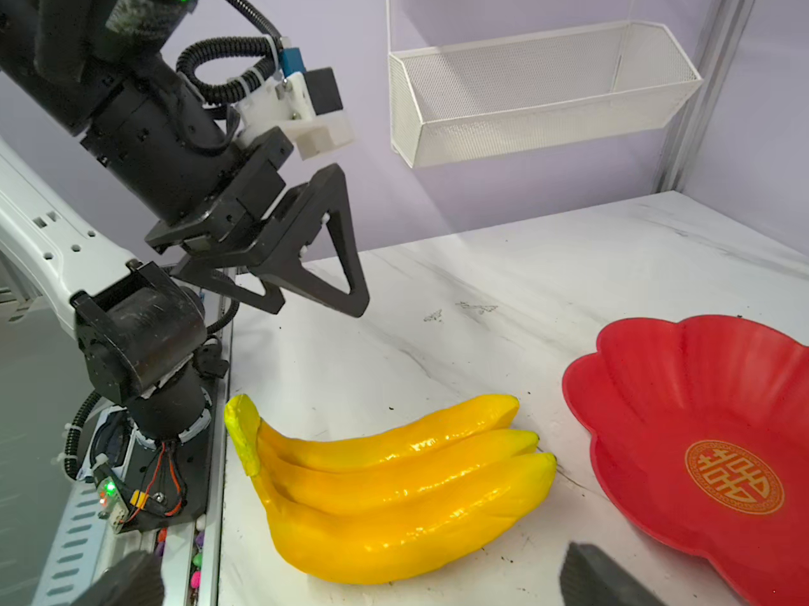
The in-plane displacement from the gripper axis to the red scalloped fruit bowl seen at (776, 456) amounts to 32.9 centimetres right and 14.9 centimetres down.
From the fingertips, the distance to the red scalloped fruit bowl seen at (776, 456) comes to 40.7 centimetres.
